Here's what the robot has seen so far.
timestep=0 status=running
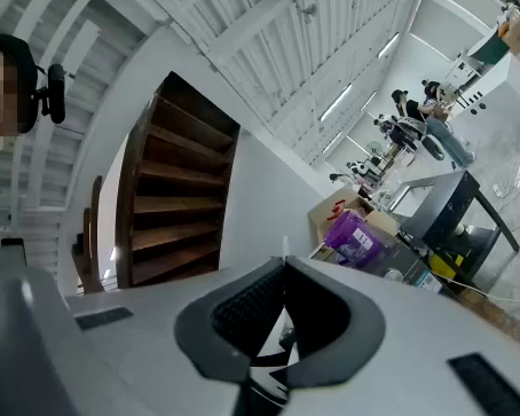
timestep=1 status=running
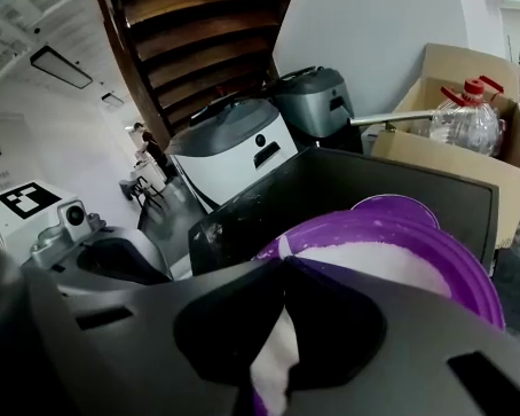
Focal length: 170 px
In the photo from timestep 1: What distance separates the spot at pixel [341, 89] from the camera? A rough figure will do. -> 3 feet.
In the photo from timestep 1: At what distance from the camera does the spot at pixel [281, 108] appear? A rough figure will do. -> 3 feet.
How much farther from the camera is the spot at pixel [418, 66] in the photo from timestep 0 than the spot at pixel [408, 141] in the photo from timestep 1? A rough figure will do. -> 8 feet.
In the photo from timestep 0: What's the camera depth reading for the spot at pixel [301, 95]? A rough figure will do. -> 8 feet.
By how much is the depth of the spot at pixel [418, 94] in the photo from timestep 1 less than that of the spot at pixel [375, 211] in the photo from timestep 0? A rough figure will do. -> 2 feet.
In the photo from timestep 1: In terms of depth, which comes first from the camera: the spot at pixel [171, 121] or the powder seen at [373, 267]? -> The powder seen at [373, 267].
